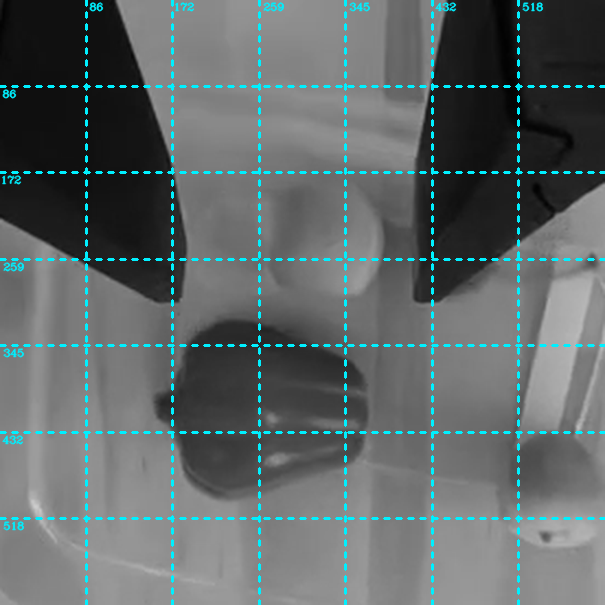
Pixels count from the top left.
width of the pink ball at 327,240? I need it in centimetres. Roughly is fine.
roughly 3 centimetres

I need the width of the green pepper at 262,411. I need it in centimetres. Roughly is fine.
roughly 5 centimetres

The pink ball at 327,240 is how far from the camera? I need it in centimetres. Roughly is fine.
roughly 18 centimetres

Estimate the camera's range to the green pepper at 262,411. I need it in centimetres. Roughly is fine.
roughly 18 centimetres

